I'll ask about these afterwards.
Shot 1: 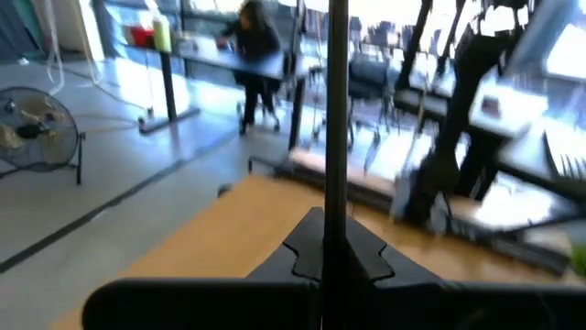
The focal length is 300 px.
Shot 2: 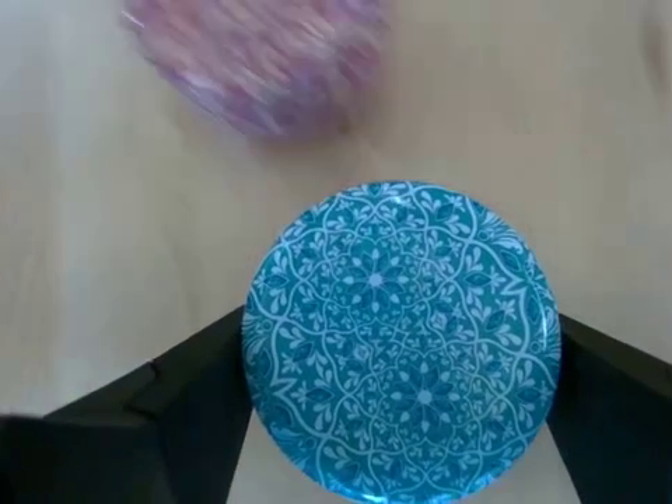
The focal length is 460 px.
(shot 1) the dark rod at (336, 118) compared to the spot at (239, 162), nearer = dark rod at (336, 118)
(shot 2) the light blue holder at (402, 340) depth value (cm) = 8
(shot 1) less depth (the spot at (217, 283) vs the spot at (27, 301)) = spot at (217, 283)
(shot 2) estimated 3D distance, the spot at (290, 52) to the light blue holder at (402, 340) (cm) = 6
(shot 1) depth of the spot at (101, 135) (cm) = 259
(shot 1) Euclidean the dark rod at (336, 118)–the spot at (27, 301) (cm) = 179
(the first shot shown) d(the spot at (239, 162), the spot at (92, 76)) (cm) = 271
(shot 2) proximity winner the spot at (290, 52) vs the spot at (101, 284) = spot at (290, 52)
